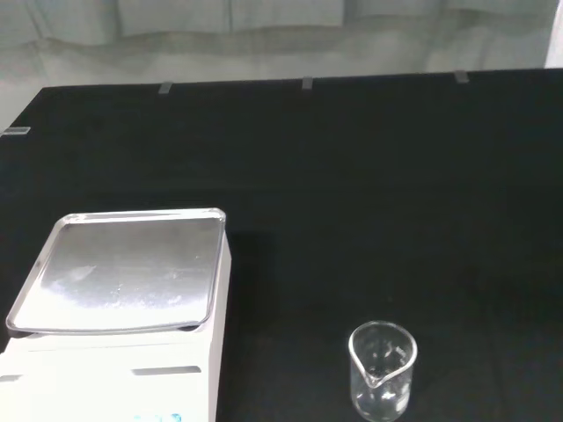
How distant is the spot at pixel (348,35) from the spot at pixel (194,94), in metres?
0.312 metres.
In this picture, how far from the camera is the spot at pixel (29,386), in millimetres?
461 millimetres.
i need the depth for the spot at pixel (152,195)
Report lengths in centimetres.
73.6 centimetres.
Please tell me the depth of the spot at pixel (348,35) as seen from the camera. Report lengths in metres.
1.017 metres.
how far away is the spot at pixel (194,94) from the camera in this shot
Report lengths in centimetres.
95.8 centimetres.
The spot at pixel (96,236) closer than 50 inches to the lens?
Yes.
